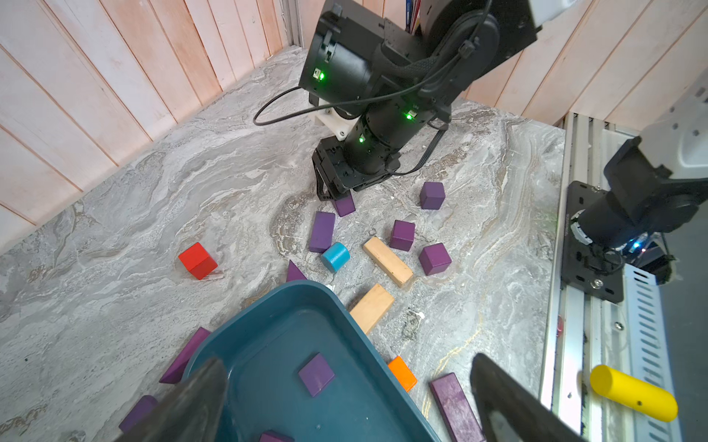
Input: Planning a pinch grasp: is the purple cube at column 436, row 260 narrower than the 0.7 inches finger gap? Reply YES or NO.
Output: NO
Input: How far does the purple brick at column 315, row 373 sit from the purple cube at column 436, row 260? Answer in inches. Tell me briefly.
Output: About 7.6 inches apart.
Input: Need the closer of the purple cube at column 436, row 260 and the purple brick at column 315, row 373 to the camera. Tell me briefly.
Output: The purple brick is nearer.
